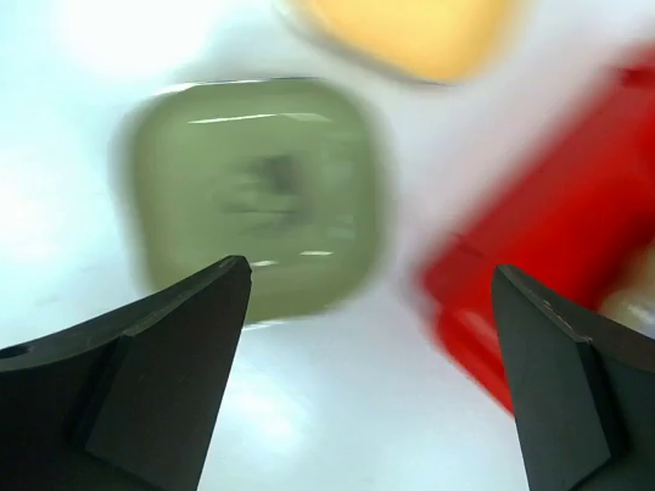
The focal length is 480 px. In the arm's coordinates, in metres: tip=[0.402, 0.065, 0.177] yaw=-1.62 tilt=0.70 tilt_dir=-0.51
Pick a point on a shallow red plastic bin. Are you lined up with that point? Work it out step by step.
Shallow red plastic bin: at (637, 162)
Spot straight below the gripper: (287, 177)
Gap right in the picture ≈ 0.271 m
Gap up in the picture ≈ -0.002 m
Picture right, in the arm's axes = (cos(yaw), sin(yaw)) = (cos(-1.62), sin(-1.62)) = (-0.049, -0.999)
Picture up, in the arm's axes = (-sin(yaw), cos(yaw)) = (0.999, -0.049)
Move = gap right × picture right + gap up × picture up = 0.271 × (-0.049, -0.999) + (-0.002) × (0.999, -0.049) = (-0.015, -0.271) m
Goal = tip + move = (0.402, 0.065) + (-0.015, -0.271) = (0.387, -0.206) m
Distance to move = √((-0.015)² + (-0.271)²) = 0.271 m
Lined up (within 0.02 m)? 0.271 ≥ 0.02, so no
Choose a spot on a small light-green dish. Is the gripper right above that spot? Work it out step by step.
Small light-green dish: at (261, 172)
Spot straight below the gripper: (287, 177)
Gap right in the picture ≈ -0.015 m
Gap up in the picture ≈ 0.004 m
Picture right, in the arm's axes = (cos(yaw), sin(yaw)) = (cos(-1.62), sin(-1.62)) = (-0.049, -0.999)
Picture up, in the arm's axes = (-sin(yaw), cos(yaw)) = (0.999, -0.049)
Move = gap right × picture right + gap up × picture up = -0.015 × (-0.049, -0.999) + 0.004 × (0.999, -0.049) = (0.005, 0.015) m
Goal = tip + move = (0.402, 0.065) + (0.005, 0.015) = (0.407, 0.080) m
Distance to move = √(0.005² + 0.015²) = 0.016 m
Lined up (within 0.02 m)? 0.016 < 0.02, so yes
